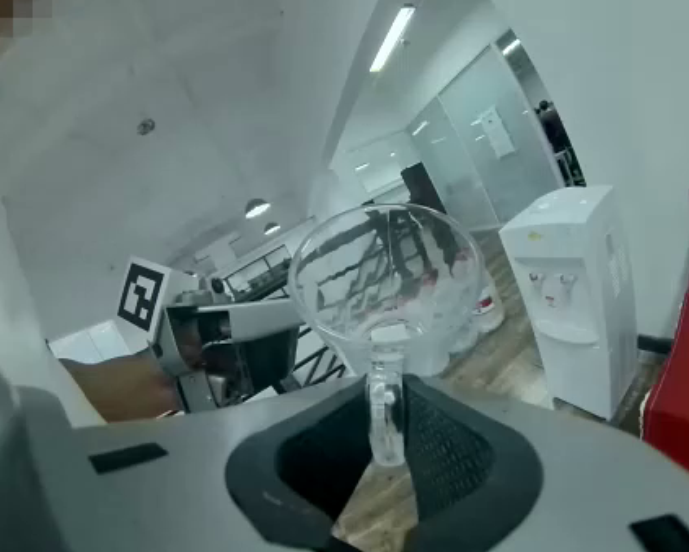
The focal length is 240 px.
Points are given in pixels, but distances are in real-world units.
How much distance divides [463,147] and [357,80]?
230.0 centimetres

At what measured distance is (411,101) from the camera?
3.501 meters

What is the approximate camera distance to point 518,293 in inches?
65.56

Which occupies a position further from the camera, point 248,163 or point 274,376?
point 248,163

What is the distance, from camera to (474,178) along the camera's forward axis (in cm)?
333.3

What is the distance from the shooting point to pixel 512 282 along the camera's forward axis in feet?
6.125

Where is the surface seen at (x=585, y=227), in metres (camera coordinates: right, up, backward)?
(0.551, 0.105, -0.400)

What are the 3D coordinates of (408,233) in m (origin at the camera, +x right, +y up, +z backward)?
(0.034, 0.023, -0.130)

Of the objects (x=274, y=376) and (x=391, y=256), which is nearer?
(x=391, y=256)

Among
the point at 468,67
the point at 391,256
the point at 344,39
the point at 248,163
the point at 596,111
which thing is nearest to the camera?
the point at 391,256

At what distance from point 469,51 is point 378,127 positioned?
2.030m

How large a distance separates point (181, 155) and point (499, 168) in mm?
4704

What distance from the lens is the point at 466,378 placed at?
1281 millimetres

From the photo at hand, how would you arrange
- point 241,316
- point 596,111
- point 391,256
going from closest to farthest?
point 391,256 < point 241,316 < point 596,111

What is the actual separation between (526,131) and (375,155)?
8.325 ft

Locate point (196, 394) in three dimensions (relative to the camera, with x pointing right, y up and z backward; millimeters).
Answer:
(-134, -106, -200)

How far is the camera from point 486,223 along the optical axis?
3.626 m

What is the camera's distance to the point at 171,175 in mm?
3456

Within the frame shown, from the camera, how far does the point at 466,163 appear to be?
3.313m

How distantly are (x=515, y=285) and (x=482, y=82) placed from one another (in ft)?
8.819

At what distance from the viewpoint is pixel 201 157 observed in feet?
11.503

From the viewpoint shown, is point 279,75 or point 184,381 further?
point 279,75

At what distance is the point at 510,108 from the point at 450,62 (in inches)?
42.93
